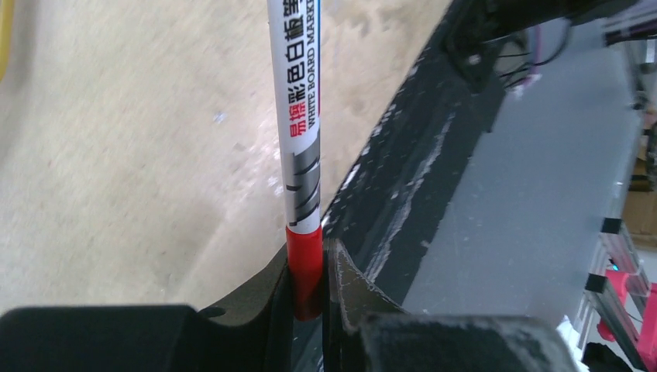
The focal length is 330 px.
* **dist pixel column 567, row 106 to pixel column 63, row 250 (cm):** 59
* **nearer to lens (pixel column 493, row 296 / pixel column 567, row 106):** pixel column 493, row 296
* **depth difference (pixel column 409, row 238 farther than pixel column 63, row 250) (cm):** 13
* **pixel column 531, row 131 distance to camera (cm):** 41
